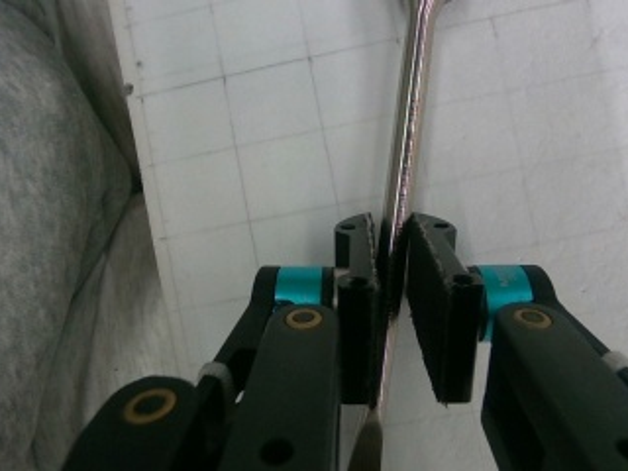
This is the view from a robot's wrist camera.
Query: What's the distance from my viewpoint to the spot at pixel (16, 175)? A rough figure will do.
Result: About 14 cm.
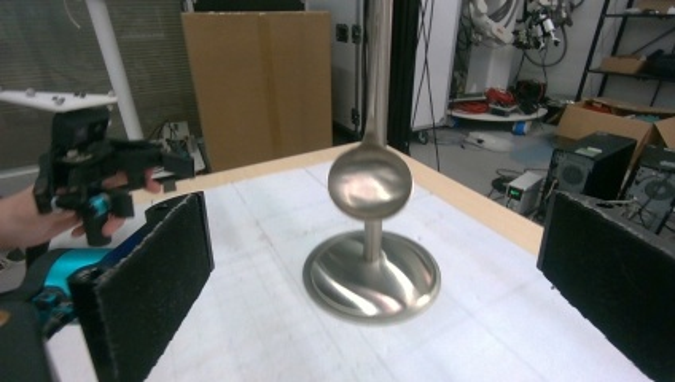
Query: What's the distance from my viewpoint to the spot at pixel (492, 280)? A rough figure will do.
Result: About 36 cm.
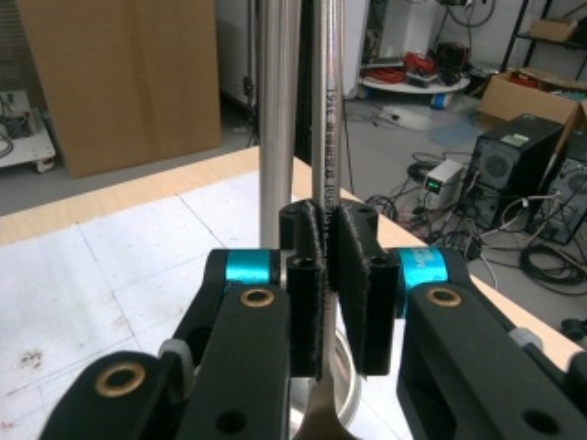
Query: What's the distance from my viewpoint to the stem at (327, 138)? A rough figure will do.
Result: About 11 cm.
